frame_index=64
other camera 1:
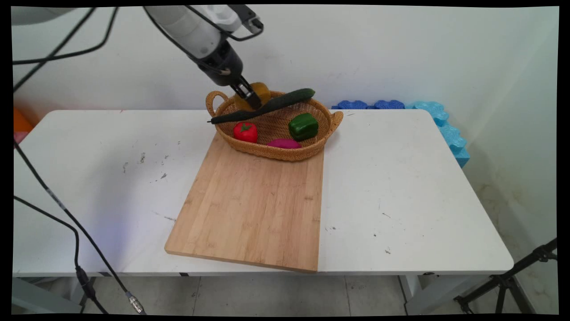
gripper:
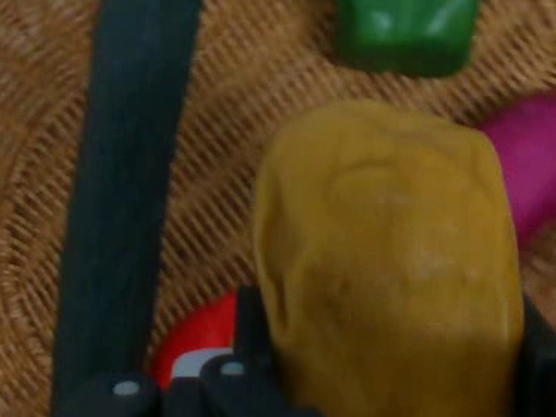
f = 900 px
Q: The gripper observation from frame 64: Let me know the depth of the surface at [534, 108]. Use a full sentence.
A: The photo places the surface at [534, 108] at a depth of 35.6cm.
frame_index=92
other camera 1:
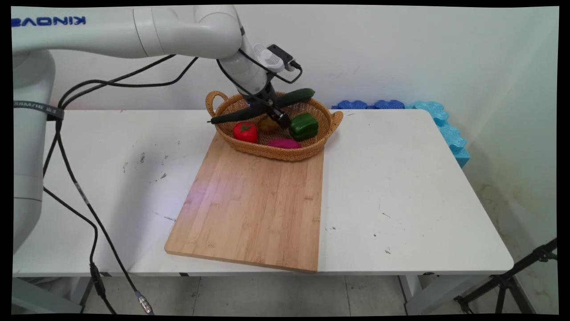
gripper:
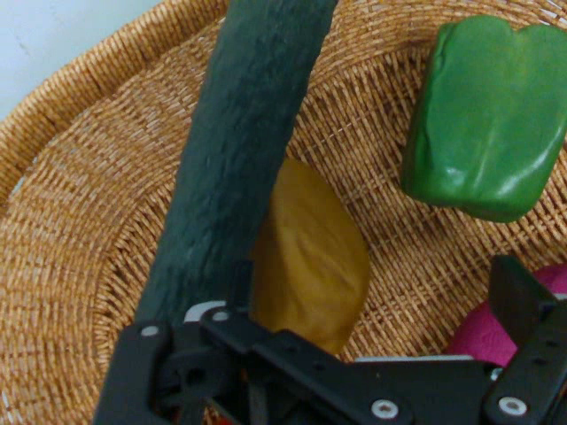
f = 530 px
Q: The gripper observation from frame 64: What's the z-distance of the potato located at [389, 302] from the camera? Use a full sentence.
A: The potato located at [389, 302] is at a depth of 15.3cm.
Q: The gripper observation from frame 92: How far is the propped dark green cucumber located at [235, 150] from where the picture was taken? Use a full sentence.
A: The depth of the propped dark green cucumber located at [235, 150] is 19.2cm.
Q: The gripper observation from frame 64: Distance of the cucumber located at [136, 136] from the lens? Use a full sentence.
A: The range from the camera to the cucumber located at [136, 136] is 31.1cm.
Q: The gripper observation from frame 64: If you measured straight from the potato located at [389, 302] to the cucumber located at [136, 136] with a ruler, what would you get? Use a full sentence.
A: The distance separating the potato located at [389, 302] and the cucumber located at [136, 136] is roughly 17.7cm.
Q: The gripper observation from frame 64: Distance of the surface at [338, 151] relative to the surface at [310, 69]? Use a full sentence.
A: The actual distance between the surface at [310, 69] and the surface at [338, 151] is close to 24.0cm.
